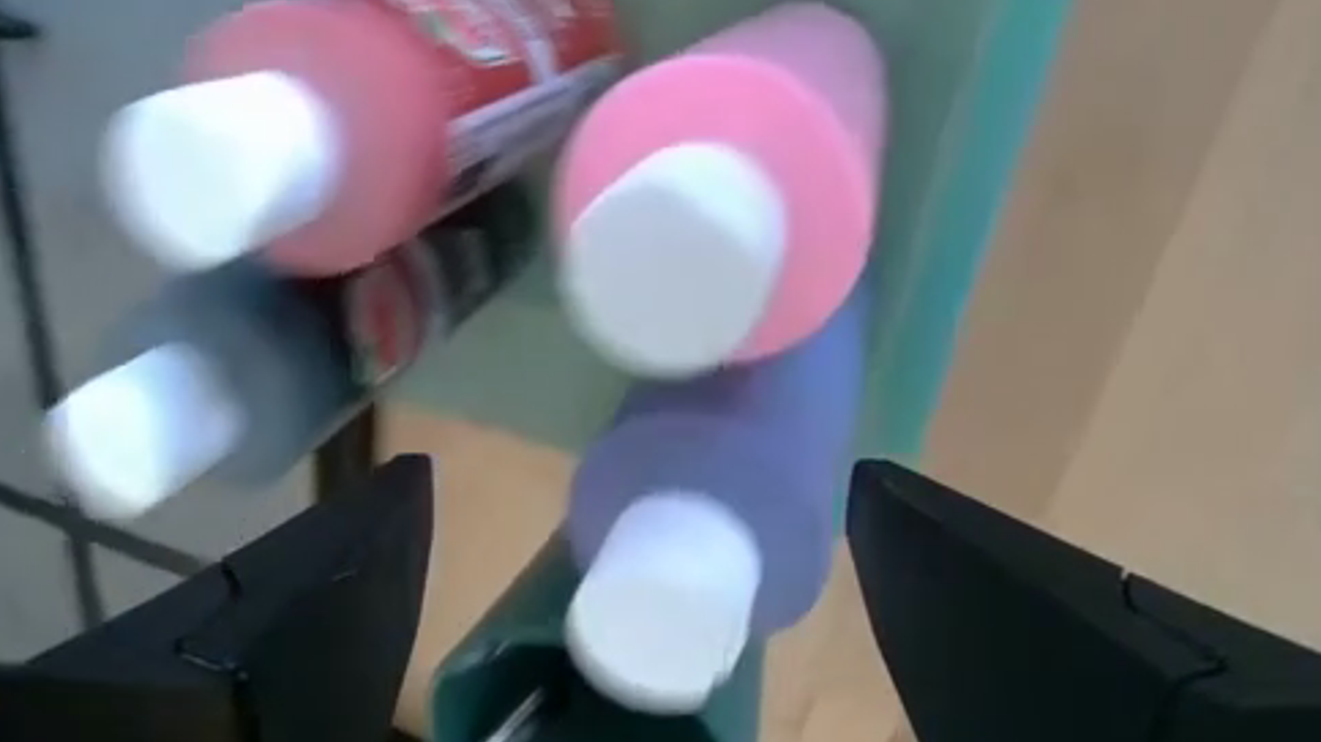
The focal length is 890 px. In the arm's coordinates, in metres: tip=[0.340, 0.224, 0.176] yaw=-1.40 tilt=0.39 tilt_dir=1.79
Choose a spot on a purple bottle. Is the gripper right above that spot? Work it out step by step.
Purple bottle: pixel (702, 514)
Going straight down, the gripper lands at: (819, 205)
Offset right in the picture: about 0.002 m
Offset up in the picture: about -0.020 m
Picture right, in the arm's axes = (cos(yaw), sin(yaw)) = (cos(-1.40), sin(-1.40)) = (0.170, -0.985)
Picture up, in the arm's axes = (-sin(yaw), cos(yaw)) = (0.985, 0.170)
Move = offset right * picture right + offset up * picture up = 0.002 * (0.170, -0.985) + (-0.020) * (0.985, 0.170) = (-0.019, -0.005) m
Goal = tip + move = (0.340, 0.224) + (-0.019, -0.005) = (0.321, 0.219) m
Length of the move = sqrt((-0.019)^2 + (-0.005)^2) = 0.01965 m
Lined up (within 0.02 m)? 0.01965 < 0.02, so yes
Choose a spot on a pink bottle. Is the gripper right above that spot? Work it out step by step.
Pink bottle: pixel (716, 186)
Going straight down, the gripper lands at: (819, 205)
Offset right in the picture: about 0.003 m
Offset up in the picture: about 0.035 m
Picture right, in the arm's axes = (cos(yaw), sin(yaw)) = (cos(-1.40), sin(-1.40)) = (0.170, -0.985)
Picture up, in the arm's axes = (-sin(yaw), cos(yaw)) = (0.985, 0.170)
Move = offset right * picture right + offset up * picture up = 0.003 * (0.170, -0.985) + 0.035 * (0.985, 0.170) = (0.035, 0.003) m
Goal = tip + move = (0.340, 0.224) + (0.035, 0.003) = (0.375, 0.227) m
Length of the move = sqrt(0.035^2 + 0.003^2) = 0.035 m
Lined up (within 0.02 m)? 0.035 >= 0.02, so no
